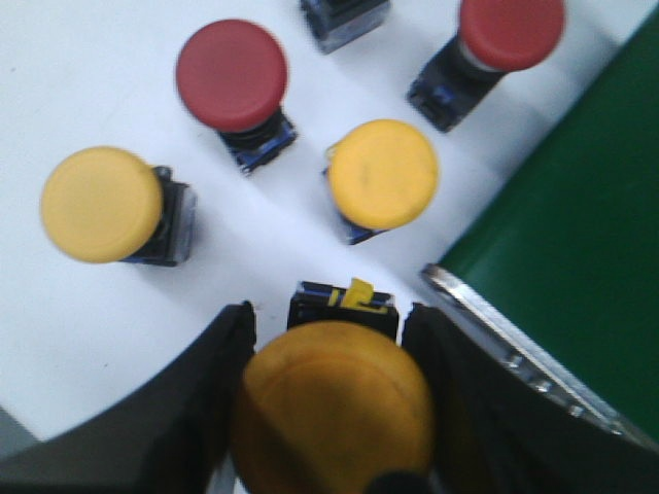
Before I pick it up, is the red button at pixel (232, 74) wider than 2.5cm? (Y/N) Y
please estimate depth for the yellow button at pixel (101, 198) 16.5cm
